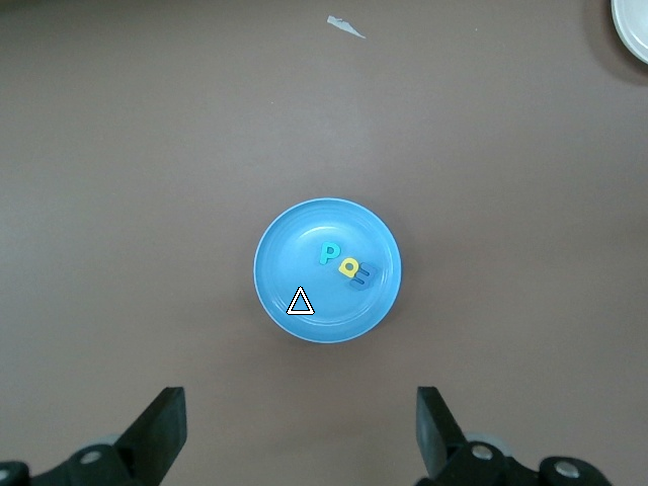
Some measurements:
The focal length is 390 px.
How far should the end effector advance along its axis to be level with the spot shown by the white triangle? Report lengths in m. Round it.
0.38 meters.
